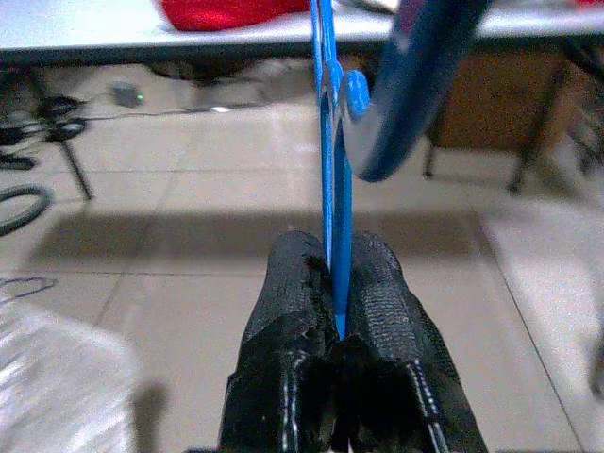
Input: Tell me the distance between the camera and the point at (390, 327).
Output: Around 6.0 cm.
Input: Guess how far the point at (168, 14) is from the lens.
Output: Around 43.9 cm.
Input: What's the distance to the point at (559, 407) from the camera position?
Output: Around 77.3 cm.
Input: Depth estimate for the point at (308, 290), please.
Output: Around 6.6 cm.
Input: How far from the camera would you say the point at (345, 360) is?
Output: Around 6.1 cm.
